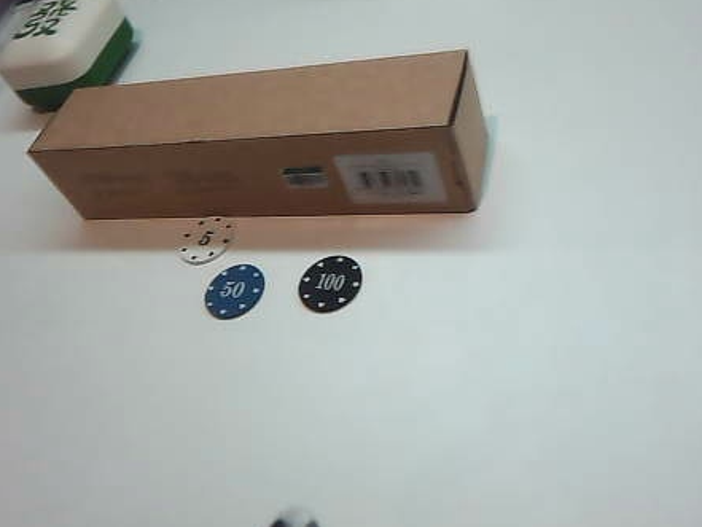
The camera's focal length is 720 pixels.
**How far is it from the white chip seen at (206, 241) over to the long brown rectangular box seen at (266, 134)?
1. 16.2 cm 2. 9.6 cm**
2

**What is the longest measurement of the long brown rectangular box?
1. 29.6 cm 2. 50.7 cm 3. 86.7 cm 4. 17.3 cm**
1

**width of the long brown rectangular box?
1. 69.8 cm 2. 35.4 cm 3. 17.9 cm 4. 9.1 cm**
4

**Find the depth of the white chip.
1. 47.0 cm 2. 145.6 cm 3. 68.5 cm 4. 99.9 cm**
1

